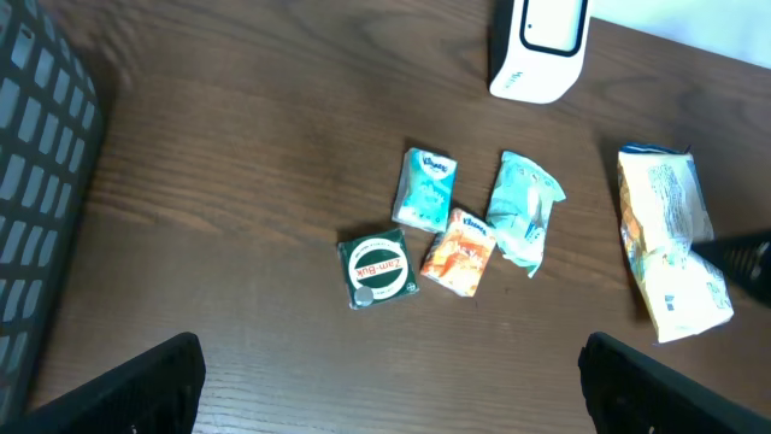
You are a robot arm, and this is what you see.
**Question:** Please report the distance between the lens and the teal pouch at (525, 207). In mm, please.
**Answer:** Roughly 392 millimeters.

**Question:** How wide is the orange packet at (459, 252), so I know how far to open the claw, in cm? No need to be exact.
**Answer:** Roughly 5 centimeters.

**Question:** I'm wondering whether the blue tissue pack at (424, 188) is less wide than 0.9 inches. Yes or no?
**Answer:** No.

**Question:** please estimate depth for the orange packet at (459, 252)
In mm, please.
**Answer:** Roughly 375 millimeters.

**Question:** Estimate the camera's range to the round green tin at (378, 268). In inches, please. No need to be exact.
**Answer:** Roughly 14 inches.

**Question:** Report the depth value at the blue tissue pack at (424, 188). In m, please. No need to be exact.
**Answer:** Roughly 0.38 meters.

